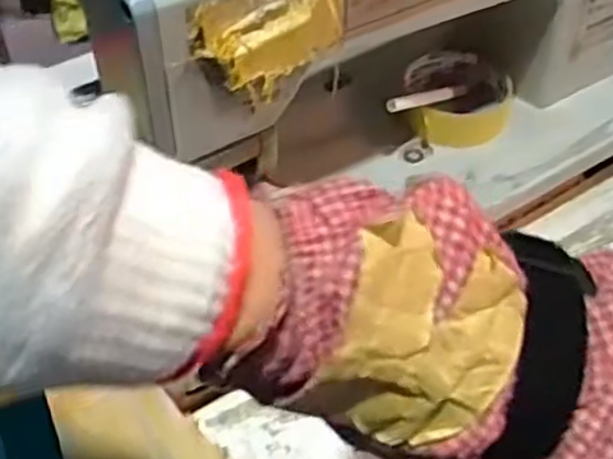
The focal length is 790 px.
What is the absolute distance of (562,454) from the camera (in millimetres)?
244

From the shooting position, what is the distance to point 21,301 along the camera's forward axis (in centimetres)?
17.5

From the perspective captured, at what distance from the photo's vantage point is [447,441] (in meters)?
0.238

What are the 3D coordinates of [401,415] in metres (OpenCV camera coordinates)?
(0.026, 0.051, 0.231)

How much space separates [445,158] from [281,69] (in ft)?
0.639

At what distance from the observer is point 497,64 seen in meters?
0.612

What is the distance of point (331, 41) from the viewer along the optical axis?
1.418ft

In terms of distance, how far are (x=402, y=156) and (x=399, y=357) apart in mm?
378

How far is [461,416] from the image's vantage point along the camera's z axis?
236 mm

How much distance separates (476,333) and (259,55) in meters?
0.220

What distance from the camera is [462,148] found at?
569mm

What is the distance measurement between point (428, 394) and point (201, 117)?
243mm

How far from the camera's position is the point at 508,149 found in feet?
1.885

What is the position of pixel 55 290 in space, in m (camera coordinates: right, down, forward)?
(-0.057, 0.013, 0.177)

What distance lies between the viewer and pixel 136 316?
19.0 cm

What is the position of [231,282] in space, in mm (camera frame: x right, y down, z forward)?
(-20, 13, 206)

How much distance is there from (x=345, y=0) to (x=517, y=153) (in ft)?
0.695
